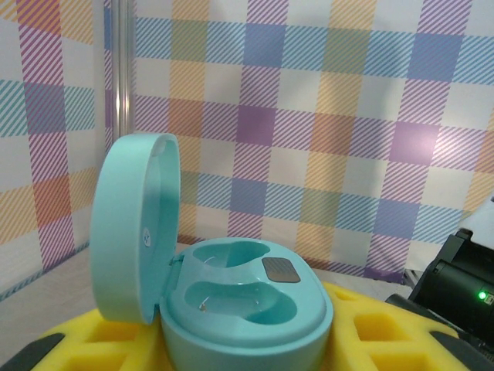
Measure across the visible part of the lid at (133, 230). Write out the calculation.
Physical size ≈ 3.9 cm
Opposite edges: (126, 321), (141, 133)
Apparent size = sqrt((141 - 126)^2 + (321 - 133)^2) = 189 px
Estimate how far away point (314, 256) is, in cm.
76.2
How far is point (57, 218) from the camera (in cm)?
61.7
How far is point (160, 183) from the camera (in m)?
0.092
